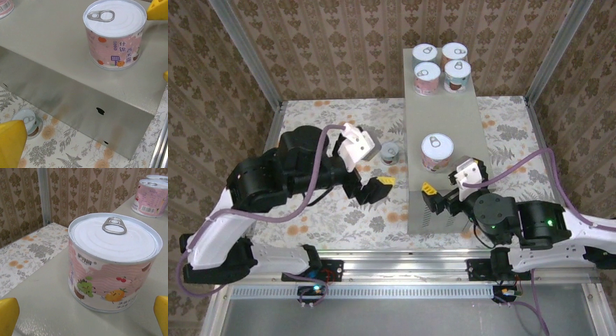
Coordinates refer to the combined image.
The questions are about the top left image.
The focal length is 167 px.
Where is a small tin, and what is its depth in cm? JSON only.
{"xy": [27, 119], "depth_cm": 48.8}
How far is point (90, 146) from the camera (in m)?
0.490
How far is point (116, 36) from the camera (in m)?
0.177
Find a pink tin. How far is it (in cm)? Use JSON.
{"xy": [116, 33], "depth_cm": 18.0}
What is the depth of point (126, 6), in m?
0.209
